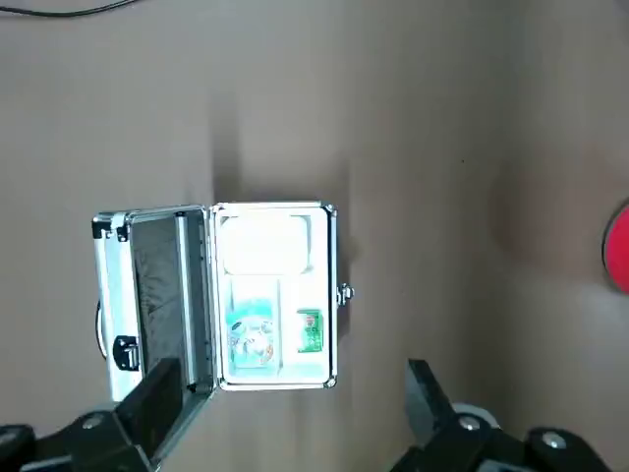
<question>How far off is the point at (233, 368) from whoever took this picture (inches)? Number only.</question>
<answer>21.1</answer>
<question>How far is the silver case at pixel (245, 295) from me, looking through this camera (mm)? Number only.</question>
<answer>531</answer>
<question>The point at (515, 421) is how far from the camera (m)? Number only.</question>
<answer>0.672</answer>
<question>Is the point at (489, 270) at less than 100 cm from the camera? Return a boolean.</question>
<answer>True</answer>
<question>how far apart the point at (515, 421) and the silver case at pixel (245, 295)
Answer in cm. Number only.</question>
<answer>53.4</answer>
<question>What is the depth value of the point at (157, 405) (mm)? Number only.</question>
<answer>120</answer>
